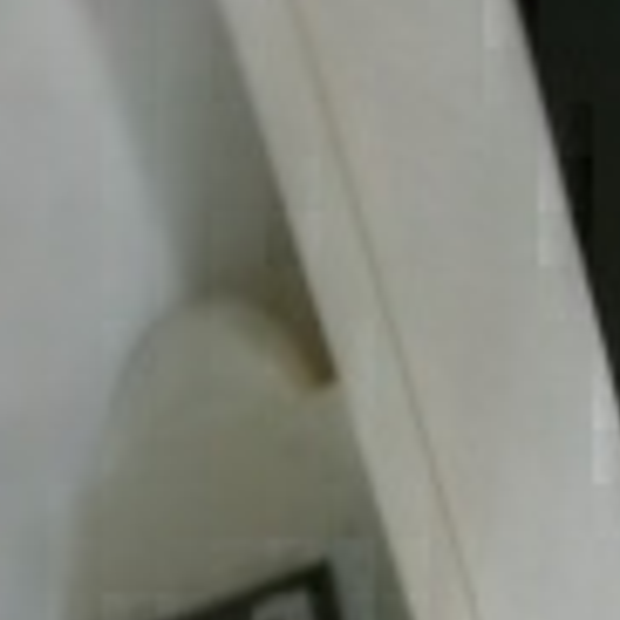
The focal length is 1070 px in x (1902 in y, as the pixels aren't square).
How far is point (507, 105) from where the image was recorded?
0.117 meters

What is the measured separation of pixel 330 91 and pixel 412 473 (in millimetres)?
26

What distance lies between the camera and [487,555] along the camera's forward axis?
4.94 inches

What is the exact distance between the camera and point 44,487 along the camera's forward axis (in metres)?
0.142

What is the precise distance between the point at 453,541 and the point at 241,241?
37mm

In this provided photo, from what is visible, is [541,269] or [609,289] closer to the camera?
[541,269]

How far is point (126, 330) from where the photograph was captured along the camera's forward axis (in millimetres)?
141

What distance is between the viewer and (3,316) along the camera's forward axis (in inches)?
5.45

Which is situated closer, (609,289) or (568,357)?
(568,357)

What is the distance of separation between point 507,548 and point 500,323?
0.015 metres

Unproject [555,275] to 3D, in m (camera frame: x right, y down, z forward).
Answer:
(0.027, -0.002, 0.121)

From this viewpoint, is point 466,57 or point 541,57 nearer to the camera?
point 466,57

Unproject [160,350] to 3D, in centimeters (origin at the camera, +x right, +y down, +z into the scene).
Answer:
(-1.9, 0.3, 13.7)

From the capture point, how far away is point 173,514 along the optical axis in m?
0.108

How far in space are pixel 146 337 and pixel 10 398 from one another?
1.9cm

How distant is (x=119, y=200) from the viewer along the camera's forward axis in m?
0.139

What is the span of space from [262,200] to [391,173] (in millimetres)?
29

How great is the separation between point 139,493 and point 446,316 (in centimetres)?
3.5

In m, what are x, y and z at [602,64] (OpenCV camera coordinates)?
(0.039, -0.018, 0.149)

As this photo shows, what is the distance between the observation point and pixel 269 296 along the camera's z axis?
0.468 ft

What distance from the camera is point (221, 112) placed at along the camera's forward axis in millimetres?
139
